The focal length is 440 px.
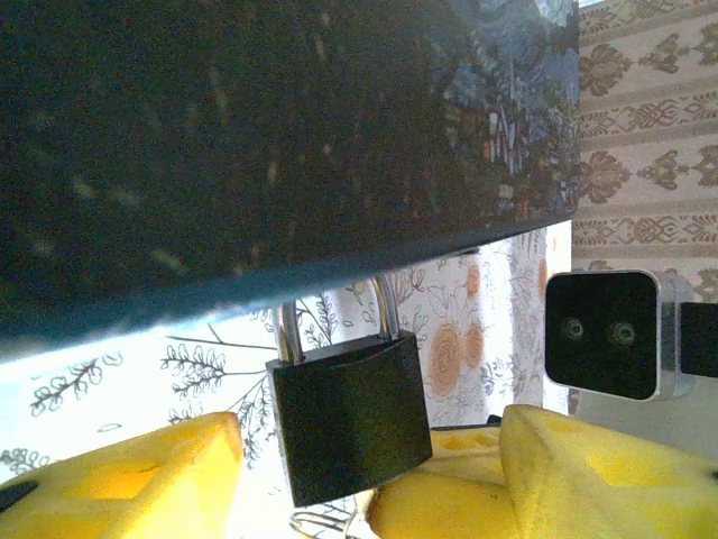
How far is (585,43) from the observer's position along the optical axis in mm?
579

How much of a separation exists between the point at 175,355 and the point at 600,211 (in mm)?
575

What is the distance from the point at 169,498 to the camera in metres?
0.062

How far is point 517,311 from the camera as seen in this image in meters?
0.340

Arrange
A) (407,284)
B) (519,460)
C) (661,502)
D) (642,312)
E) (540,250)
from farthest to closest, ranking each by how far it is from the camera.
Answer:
1. (540,250)
2. (407,284)
3. (642,312)
4. (519,460)
5. (661,502)

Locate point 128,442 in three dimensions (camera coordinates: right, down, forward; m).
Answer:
(-0.040, 0.029, 0.073)

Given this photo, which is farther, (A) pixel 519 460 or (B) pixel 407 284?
(B) pixel 407 284

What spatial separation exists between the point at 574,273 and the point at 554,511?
0.111 metres

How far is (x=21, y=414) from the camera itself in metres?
0.081

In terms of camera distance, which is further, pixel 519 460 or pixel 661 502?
pixel 519 460

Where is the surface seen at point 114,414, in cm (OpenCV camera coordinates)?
(-5.4, 3.2, 9.4)

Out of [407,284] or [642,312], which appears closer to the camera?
[642,312]

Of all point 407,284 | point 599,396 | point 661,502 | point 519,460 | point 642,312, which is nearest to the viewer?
point 661,502

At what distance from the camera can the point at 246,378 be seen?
0.124 m

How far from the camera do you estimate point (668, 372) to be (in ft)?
0.443

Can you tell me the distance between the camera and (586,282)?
15.7cm

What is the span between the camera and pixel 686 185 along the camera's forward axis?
0.504 meters

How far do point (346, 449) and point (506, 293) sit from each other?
0.838 feet

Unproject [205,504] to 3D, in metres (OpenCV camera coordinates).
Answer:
(-0.026, 0.039, 0.073)

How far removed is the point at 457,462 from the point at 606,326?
8.2 centimetres

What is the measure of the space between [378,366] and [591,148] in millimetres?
587

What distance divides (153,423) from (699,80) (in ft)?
2.134

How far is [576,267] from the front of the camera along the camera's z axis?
1.857ft
